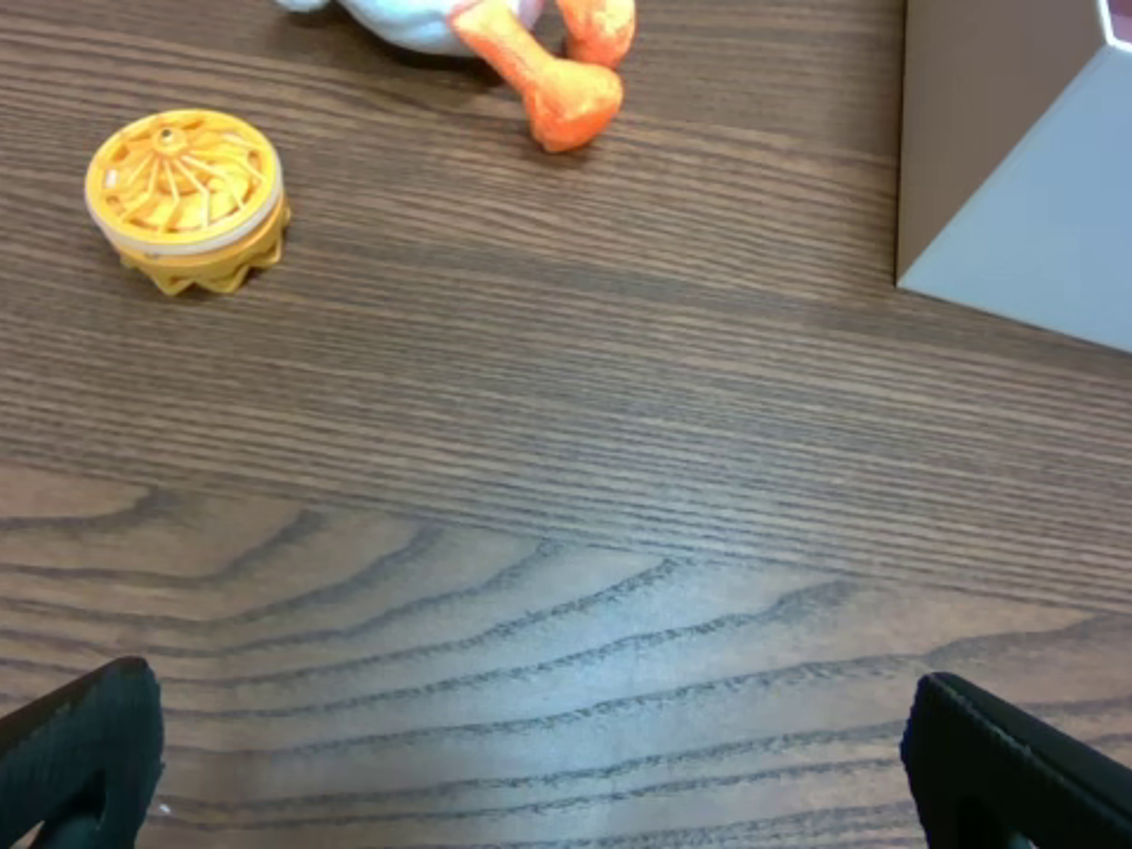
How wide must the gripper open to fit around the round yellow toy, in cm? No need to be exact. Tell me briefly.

Close to 5 centimetres.

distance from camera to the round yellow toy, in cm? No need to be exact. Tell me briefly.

Somewhere near 20 centimetres.

